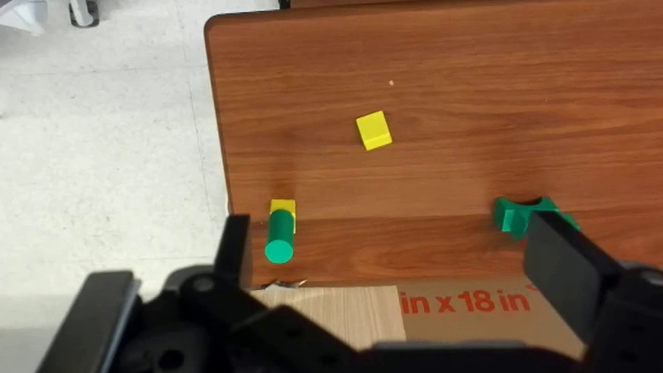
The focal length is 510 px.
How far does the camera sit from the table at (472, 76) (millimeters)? 540 millimeters
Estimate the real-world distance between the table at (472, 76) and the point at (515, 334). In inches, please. 12.6 inches
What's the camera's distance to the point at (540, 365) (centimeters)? 9.3 centimeters
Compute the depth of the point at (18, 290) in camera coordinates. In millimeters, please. 1694 millimeters
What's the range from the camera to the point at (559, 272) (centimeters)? 14.5 centimeters
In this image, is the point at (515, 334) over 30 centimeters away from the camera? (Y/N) Y
